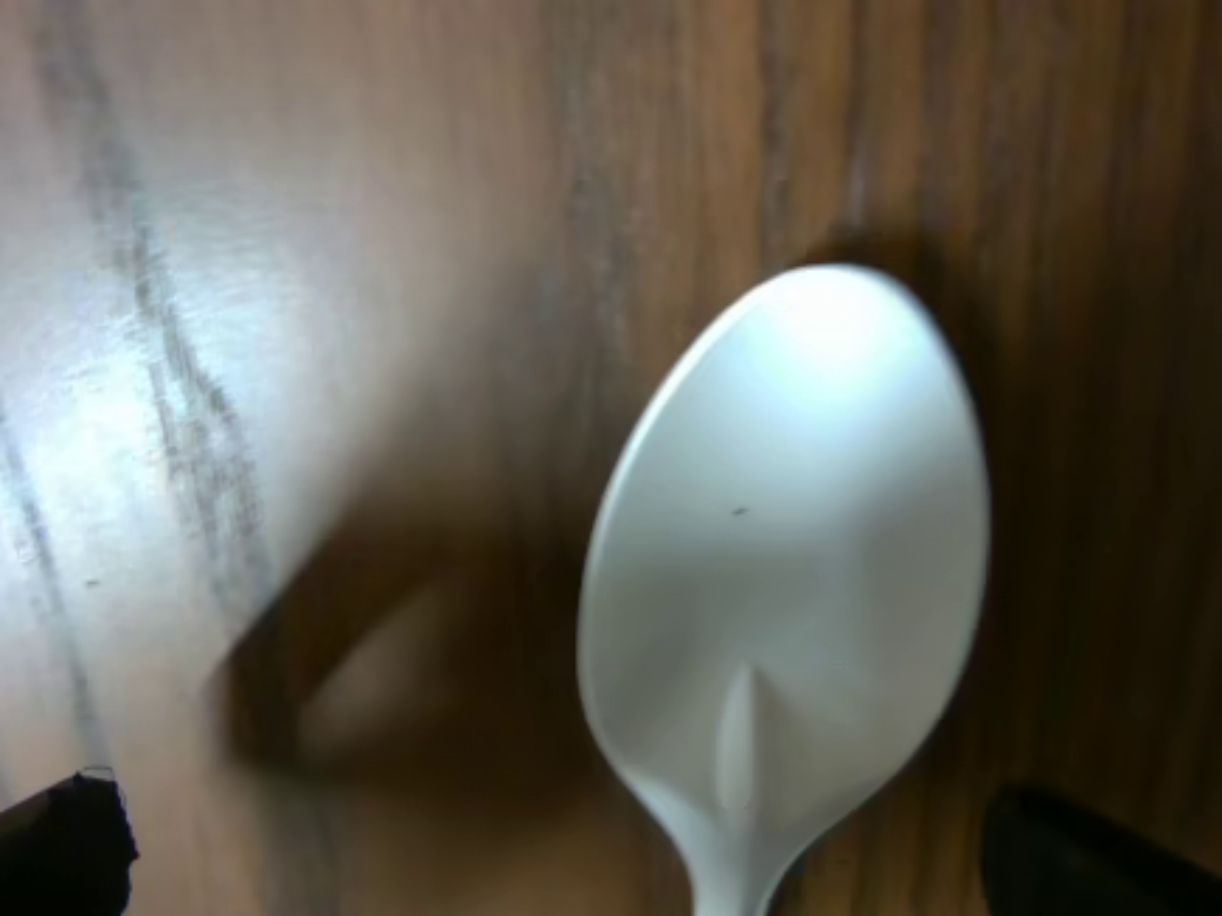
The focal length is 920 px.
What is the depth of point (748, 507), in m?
0.09
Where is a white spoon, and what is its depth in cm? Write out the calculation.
Location: (782, 588)
Opposite edges: (589, 565), (941, 706)
Apparent size = √((941 − 589)² + (706 − 565)²) = 379 px
Actual size ≈ 3.8 cm
Depth = focal length × actual size / apparent size = 920 × 3.8 / 379 = 9.2 cm
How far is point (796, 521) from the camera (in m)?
0.09
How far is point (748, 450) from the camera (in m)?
0.08
